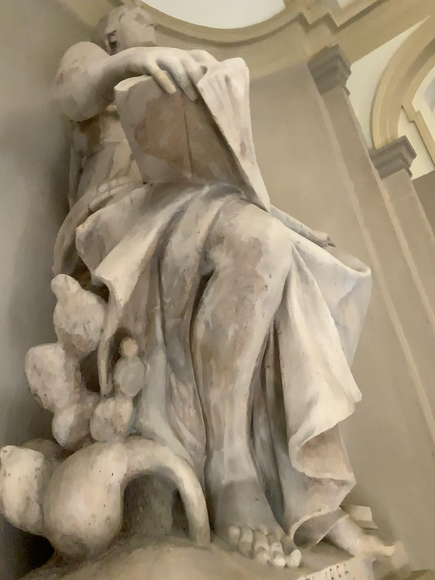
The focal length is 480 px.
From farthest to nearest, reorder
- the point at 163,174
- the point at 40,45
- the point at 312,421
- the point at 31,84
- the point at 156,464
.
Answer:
the point at 40,45
the point at 31,84
the point at 163,174
the point at 156,464
the point at 312,421

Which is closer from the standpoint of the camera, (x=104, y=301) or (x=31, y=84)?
(x=104, y=301)

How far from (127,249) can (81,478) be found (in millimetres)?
660

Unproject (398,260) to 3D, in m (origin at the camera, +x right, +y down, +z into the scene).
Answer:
(1.27, -0.20, 3.40)

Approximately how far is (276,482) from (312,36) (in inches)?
157

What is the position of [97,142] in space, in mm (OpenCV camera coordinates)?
(-559, -674, 2240)

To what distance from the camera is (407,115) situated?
4008 millimetres

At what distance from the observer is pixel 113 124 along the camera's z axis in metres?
2.23

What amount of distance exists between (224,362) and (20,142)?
5.70 ft

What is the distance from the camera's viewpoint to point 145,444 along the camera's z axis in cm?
146

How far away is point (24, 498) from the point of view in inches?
56.5

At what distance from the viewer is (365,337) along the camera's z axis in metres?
3.11

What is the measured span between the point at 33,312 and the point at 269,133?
2583 millimetres

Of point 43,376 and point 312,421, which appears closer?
point 312,421

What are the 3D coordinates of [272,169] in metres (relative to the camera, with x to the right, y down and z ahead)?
(0.43, -0.94, 3.86)

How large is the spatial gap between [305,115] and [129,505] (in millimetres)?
3382

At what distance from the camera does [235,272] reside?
4.71ft

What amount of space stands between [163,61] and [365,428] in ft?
7.72

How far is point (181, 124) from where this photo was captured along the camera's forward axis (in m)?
1.59

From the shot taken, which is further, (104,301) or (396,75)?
(396,75)

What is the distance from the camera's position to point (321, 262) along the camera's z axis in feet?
5.47

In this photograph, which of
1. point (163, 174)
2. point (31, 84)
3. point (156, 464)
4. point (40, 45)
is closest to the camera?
point (156, 464)

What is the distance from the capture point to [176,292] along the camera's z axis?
150cm
